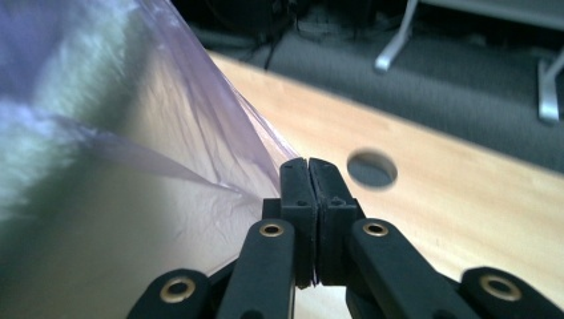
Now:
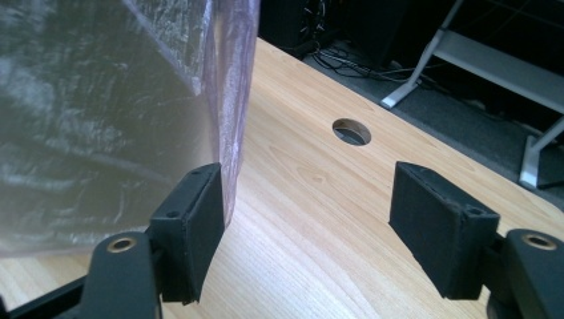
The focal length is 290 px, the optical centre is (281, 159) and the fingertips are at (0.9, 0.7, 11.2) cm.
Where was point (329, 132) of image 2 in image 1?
[346, 181]
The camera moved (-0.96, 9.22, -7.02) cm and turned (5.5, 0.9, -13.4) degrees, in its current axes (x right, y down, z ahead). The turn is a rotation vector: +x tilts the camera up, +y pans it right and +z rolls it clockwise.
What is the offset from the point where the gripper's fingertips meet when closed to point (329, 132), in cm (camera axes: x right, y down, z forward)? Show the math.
Match in image 1: (346, 181)
Lens distortion: small
Without the rotation = (346, 181) rotated by (-5.5, -0.9, 13.4) degrees = (332, 223)
Shift in y = 223 − 132 = 91 px
Pixels from centre = 223 − 159 = 64 px
Depth = (focal length × move down − pixels from centre × move ahead) ÷ shift = (290 × 9.22 − 64 × (-7.02)) ÷ 91 = (2673.8 − (-449.28)) ÷ 91 = 3123.08 ÷ 91 = 34.3 cm
Right of the camera = (x − centre x) × depth ÷ focal length = (329 − 281) × 34.3 ÷ 290 = 5.7 cm
Down from the camera = (y − centre y) × depth ÷ focal length = (132 − 159) × 34.3 ÷ 290 = -3.2 cm
Offset = (right, down, depth) − fingertips = (5.7, -3.2, 34.3) − (0.9, 0.7, 11.2) = (4.8, -3.9, 23.1) cm
If I closed now, would that point be between the fingertips? no
